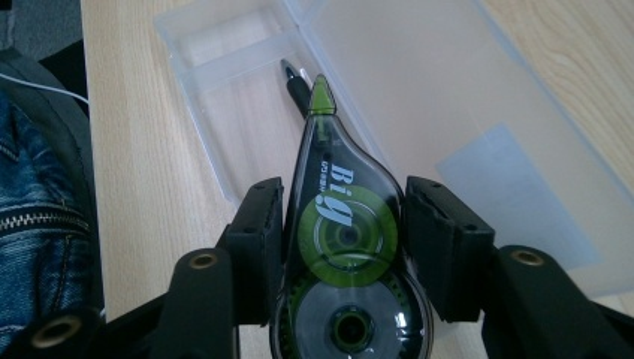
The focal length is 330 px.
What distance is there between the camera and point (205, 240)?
0.543 feet

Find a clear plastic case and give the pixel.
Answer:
[225, 96]

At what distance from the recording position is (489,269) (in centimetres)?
6.8

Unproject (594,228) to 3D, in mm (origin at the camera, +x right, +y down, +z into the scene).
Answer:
(142, 25, 165)

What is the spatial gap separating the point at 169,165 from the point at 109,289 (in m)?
0.07

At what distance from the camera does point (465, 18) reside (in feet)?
0.67

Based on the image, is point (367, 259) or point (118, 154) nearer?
point (367, 259)

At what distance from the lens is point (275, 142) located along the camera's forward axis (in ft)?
0.59

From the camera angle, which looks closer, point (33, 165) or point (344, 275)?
point (344, 275)

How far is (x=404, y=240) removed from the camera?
89mm

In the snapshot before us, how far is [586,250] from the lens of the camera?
16.2 cm

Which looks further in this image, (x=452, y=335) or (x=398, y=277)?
(x=452, y=335)

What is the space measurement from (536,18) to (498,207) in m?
0.13

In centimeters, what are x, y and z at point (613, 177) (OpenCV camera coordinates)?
(15.9, -0.1, 17.3)

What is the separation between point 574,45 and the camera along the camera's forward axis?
0.647 feet

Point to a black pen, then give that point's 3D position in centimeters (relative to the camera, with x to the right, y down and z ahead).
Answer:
(296, 83), at (-1.1, -5.4, 18.3)

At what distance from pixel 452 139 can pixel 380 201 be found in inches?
4.39

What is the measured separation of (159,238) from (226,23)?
0.447ft

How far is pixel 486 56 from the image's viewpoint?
19.6cm

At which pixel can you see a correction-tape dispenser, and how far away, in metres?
[340, 253], 0.086 metres
